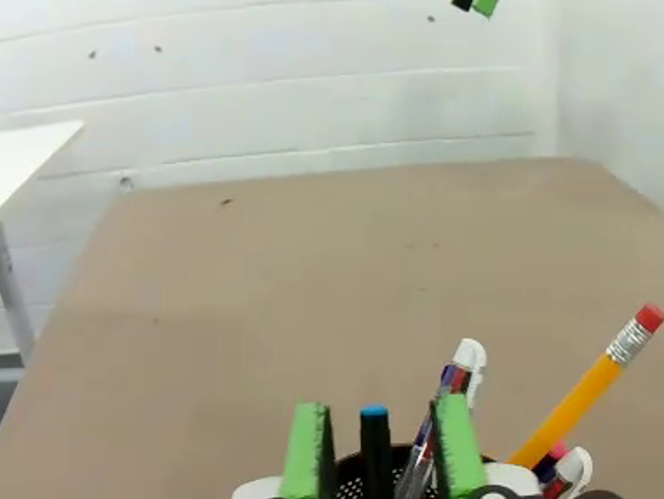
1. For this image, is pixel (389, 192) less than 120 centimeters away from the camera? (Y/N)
Y
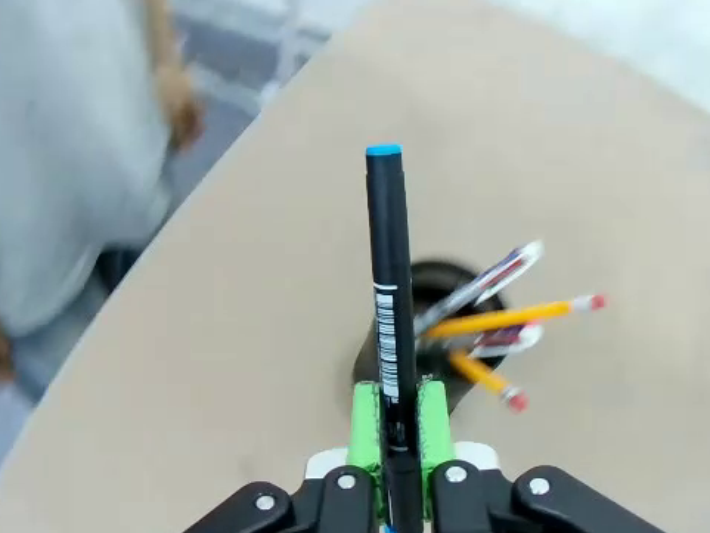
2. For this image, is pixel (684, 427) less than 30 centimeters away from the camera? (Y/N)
N
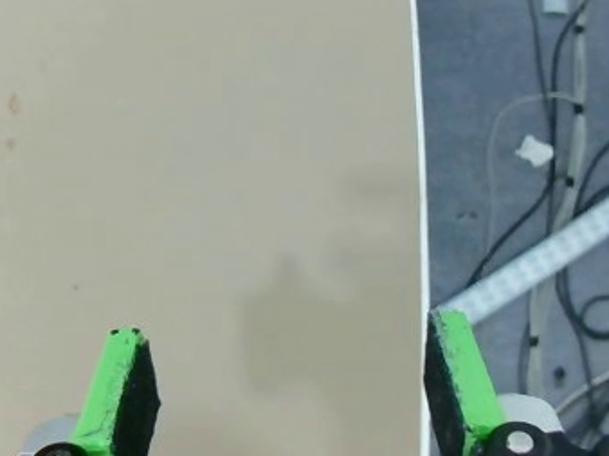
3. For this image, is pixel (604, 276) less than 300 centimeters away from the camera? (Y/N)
Y
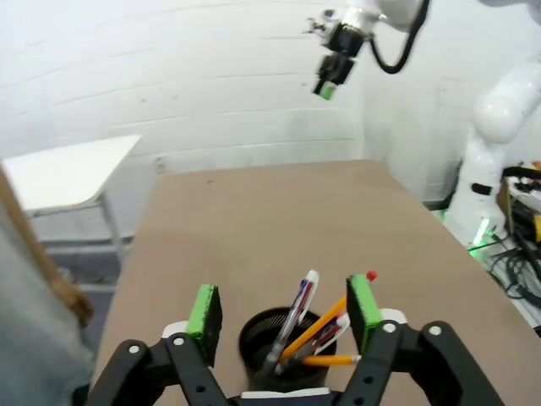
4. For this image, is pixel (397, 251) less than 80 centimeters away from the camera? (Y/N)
Y
